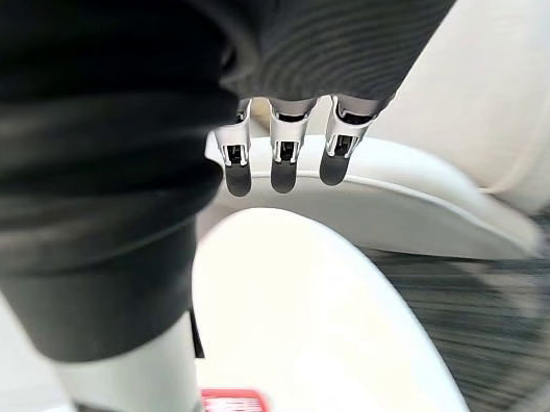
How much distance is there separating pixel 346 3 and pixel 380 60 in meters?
0.02

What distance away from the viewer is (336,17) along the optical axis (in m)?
0.06

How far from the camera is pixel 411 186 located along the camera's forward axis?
0.31 meters

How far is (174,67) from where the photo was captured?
0.156 feet

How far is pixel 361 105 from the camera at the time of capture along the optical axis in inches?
4.06

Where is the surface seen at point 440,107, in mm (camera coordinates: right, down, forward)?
(196, -117, 379)

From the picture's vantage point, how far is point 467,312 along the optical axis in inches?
26.75

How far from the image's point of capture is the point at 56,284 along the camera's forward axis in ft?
0.17

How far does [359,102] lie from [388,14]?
0.04 metres

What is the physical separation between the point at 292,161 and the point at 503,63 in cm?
30.2

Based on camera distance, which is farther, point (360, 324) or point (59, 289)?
point (360, 324)

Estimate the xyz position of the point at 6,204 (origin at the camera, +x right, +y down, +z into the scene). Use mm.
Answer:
(-39, 0, 45)

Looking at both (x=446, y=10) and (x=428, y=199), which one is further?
(x=428, y=199)

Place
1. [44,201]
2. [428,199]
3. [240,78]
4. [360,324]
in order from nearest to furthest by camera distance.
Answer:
[44,201]
[240,78]
[360,324]
[428,199]

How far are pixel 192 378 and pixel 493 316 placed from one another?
74.3 cm

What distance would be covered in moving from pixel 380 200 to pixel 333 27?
28.3 centimetres

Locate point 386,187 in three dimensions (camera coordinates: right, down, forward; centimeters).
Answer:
(10.9, -1.8, 31.0)

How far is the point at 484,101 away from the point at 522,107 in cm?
3.4

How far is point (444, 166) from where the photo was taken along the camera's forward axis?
32.5 centimetres

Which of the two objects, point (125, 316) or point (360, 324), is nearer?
point (125, 316)

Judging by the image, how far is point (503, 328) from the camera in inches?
24.16

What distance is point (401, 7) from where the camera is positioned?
0.184ft

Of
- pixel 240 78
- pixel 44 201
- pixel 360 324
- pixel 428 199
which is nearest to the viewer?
pixel 44 201
